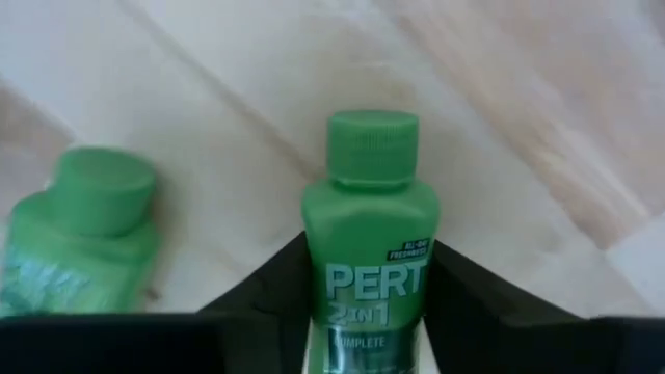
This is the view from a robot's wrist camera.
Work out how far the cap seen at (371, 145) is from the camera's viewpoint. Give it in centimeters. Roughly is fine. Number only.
8
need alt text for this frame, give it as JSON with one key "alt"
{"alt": "Wrist camera view of a green Pert 2 in 1 bottle between dark gripper fingers, with a blurry second green bottle at left"}
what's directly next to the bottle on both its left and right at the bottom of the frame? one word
gripper
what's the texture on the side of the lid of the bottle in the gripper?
fine vertical ridges
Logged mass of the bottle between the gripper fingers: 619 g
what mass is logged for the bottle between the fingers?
619 g
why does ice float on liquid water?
Ice is less dense than liquid water because its molecules lock into a more open structure when it freezes.
